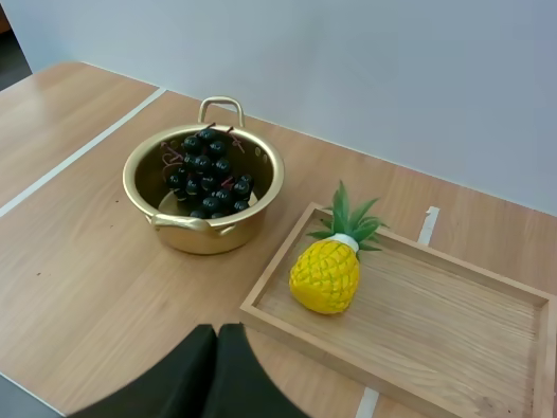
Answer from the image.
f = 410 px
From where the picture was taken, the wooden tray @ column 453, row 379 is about 35 cm away.
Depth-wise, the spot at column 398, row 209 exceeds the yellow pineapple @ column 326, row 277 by 15 cm.
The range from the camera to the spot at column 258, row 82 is 58 cm.
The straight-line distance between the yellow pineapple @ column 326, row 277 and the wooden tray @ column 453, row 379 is 14 cm.
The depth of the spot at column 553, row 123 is 45 cm.
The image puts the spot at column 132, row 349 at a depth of 36 cm.
